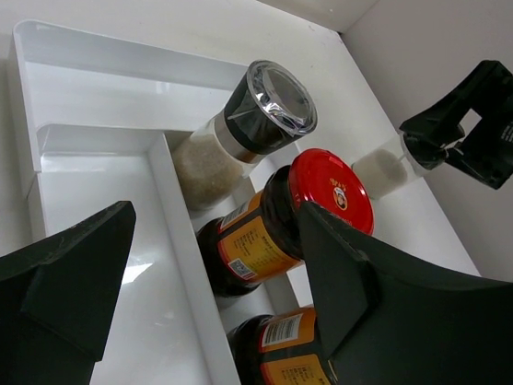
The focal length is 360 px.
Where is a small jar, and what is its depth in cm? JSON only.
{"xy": [250, 246], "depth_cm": 23.7}
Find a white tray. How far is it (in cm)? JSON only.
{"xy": [100, 103], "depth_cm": 32.6}
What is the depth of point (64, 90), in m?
0.310
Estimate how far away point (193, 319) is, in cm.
27.1
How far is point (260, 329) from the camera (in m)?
0.255
